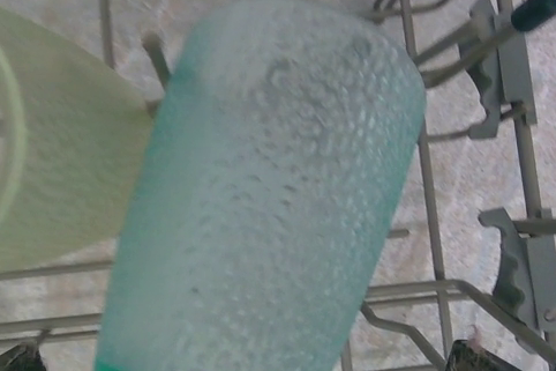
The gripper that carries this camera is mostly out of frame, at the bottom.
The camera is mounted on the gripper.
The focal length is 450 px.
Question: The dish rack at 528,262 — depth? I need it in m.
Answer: About 0.146 meters

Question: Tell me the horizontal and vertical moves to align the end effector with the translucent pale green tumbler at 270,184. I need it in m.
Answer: Right 0.005 meters; up 0.035 meters

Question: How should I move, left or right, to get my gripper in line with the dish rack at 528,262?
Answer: Right

